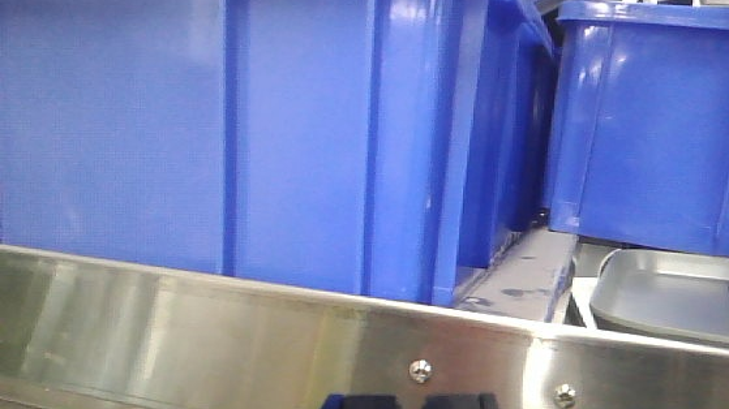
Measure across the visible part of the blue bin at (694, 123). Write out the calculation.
Real size: about 17.9 cm
Endpoints: (689, 250), (700, 8)
Size in pixels = sqrt((700 - 689)^2 + (250 - 8)^2) = 242 px
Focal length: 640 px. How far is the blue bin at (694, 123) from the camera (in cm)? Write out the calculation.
Distance from the camera = focal length * real size / size in pixels = 640 * 17.9 / 242 = 47.3 cm
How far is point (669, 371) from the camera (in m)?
0.24
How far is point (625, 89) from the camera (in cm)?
49.4
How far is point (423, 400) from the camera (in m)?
0.27
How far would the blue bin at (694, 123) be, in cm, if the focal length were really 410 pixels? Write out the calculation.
Distance from the camera = focal length * real size / size in pixels = 410 * 17.9 / 242 = 30.3 cm
